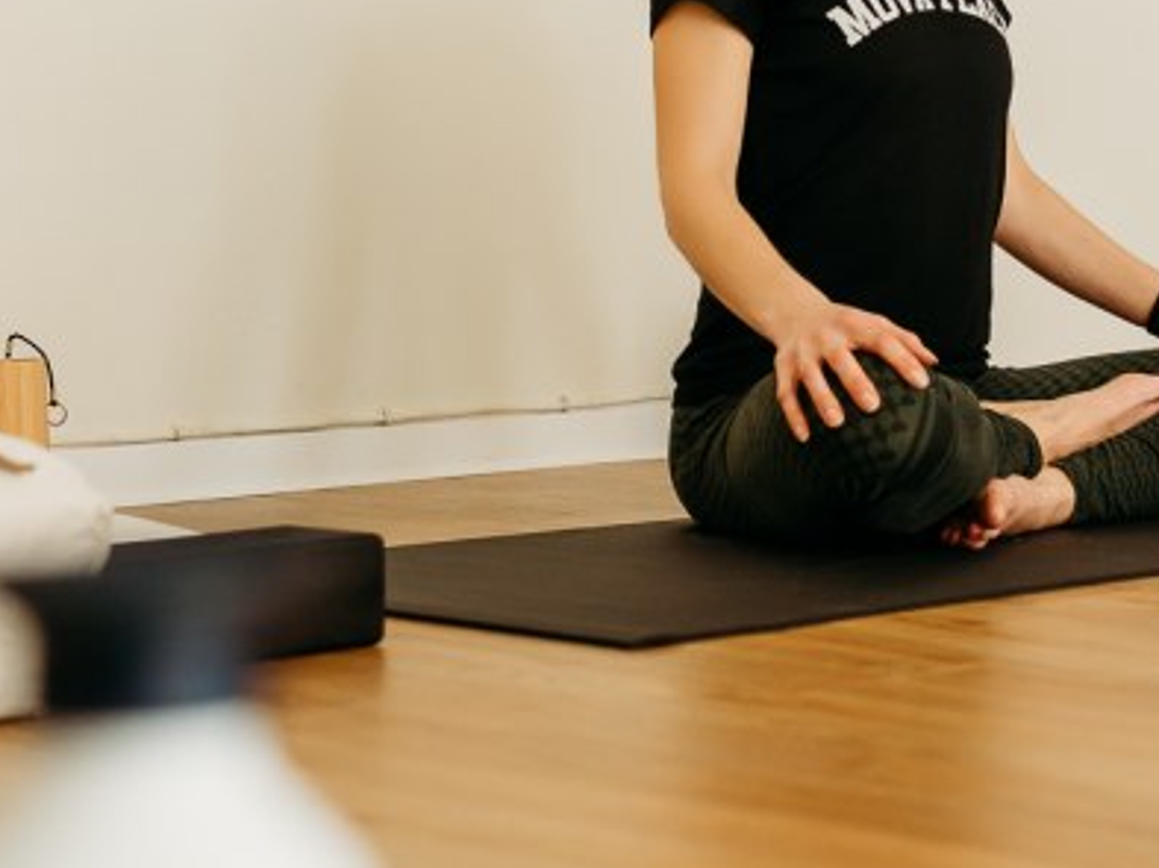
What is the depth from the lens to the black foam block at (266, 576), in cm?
203.3
